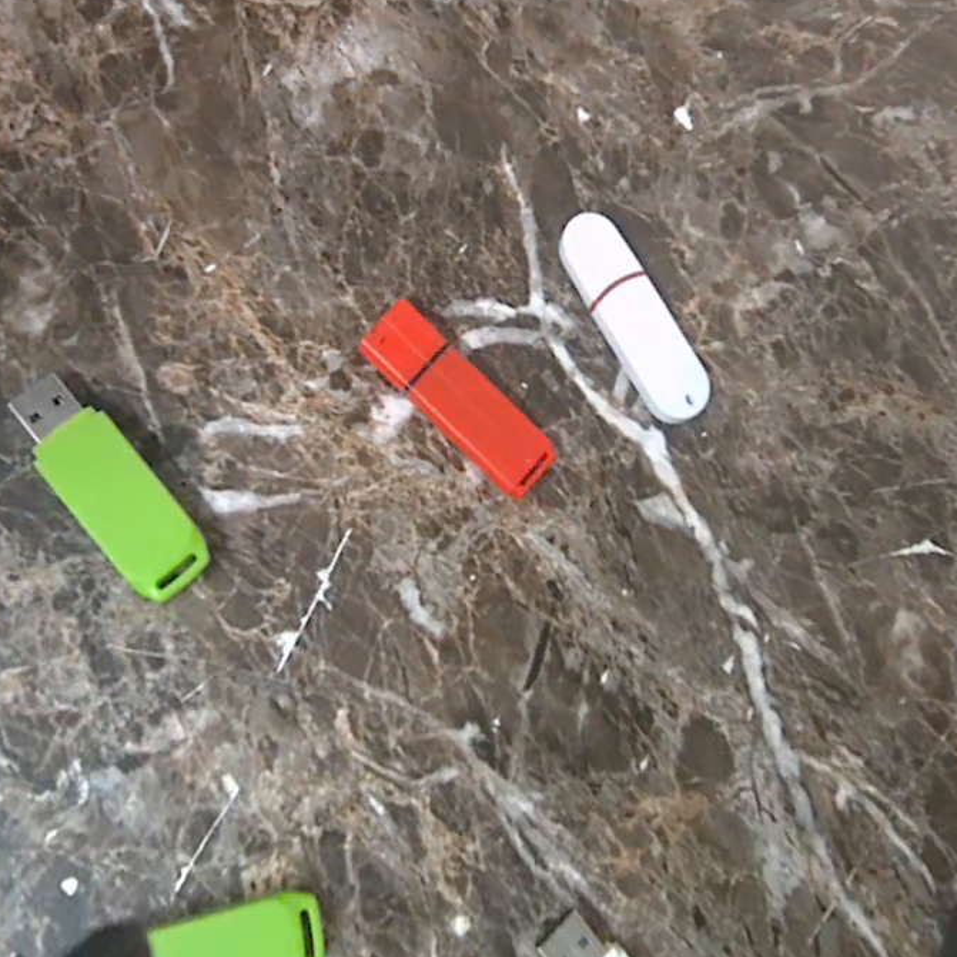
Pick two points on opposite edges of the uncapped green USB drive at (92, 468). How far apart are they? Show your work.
Physical span ≈ 5.7 cm
Endpoints: (27, 389), (188, 585)
Span in the image = √((188 - 27)² + (585 - 389)²) = 254 px
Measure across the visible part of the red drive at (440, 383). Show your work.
Physical span ≈ 5.6 cm
Endpoints: (378, 320), (538, 481)
Span in the image = √((538 - 378)² + (481 - 320)²) = 227 px
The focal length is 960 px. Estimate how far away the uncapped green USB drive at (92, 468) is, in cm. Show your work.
Distance = focal length · physical span / span in the image = 960 · 5.7 / 254 = 21.5 cm
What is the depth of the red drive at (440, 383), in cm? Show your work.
Distance = focal length · physical span / span in the image = 960 · 5.6 / 227 = 23.7 cm
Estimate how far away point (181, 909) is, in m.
0.211
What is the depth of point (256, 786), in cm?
22.0
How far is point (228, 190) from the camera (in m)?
0.250
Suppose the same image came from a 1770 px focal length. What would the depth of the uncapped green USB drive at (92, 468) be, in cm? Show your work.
Distance = focal length · physical span / span in the image = 1770 · 5.7 / 254 = 39.7 cm
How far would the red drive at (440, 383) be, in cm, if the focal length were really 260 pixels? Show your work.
Distance = focal length · physical span / span in the image = 260 · 5.6 / 227 = 6.4 cm
